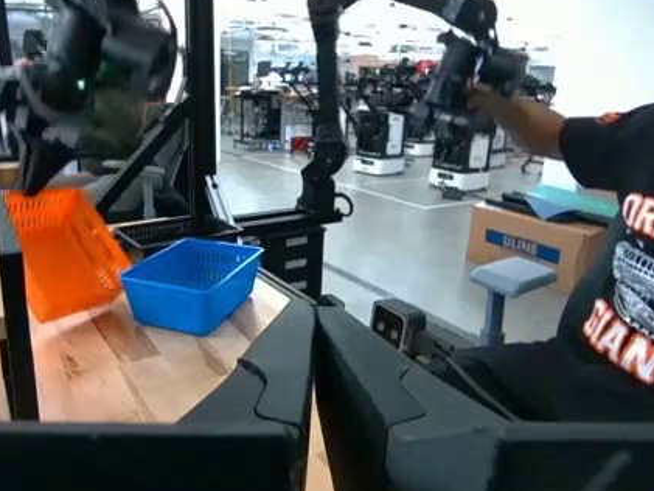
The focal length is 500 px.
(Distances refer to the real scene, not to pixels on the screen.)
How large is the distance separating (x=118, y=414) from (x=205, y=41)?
0.55 metres

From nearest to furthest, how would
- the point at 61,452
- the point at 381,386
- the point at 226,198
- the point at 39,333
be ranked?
the point at 61,452
the point at 381,386
the point at 39,333
the point at 226,198

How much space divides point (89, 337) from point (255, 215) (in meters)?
0.45

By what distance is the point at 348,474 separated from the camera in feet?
0.24

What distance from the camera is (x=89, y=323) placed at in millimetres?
535

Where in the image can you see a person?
(643, 264)

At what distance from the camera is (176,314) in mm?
526

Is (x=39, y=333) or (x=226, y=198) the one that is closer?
(x=39, y=333)

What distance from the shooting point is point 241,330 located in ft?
1.78

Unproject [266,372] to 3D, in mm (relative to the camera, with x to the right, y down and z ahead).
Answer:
(-9, 17, 69)

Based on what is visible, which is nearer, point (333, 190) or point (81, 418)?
point (81, 418)

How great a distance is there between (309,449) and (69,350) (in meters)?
0.27

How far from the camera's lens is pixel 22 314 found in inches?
9.55

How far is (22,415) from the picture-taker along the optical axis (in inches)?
9.96

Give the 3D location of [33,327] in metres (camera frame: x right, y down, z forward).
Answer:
(-0.322, 0.090, 0.520)

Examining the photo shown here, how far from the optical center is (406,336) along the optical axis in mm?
493

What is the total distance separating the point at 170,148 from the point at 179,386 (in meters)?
0.46

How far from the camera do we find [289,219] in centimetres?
90.7
